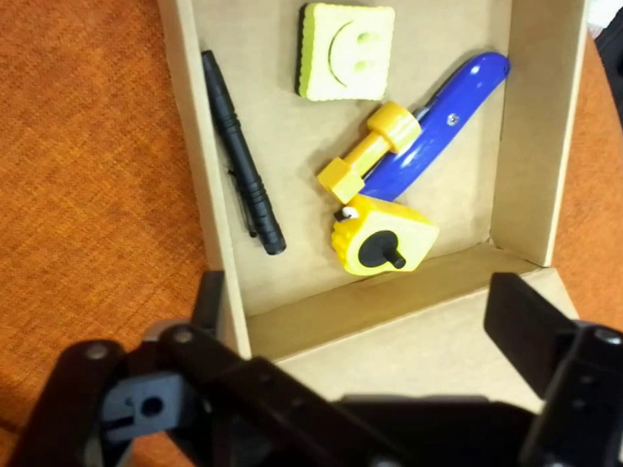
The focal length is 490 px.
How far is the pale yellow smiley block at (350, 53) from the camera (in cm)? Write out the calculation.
Actual size ~ 5.4 cm
Opposite edges: (300, 50), (390, 56)
Size in pixels = sqrt((390 - 300)**2 + (56 - 50)**2) = 90 px
Distance from the camera = focal length * actual size / size in pixels = 490 * 5.4 / 90 = 29.4 cm
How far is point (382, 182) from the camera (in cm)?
32.2
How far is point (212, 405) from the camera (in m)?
0.10
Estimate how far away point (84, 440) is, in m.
0.08
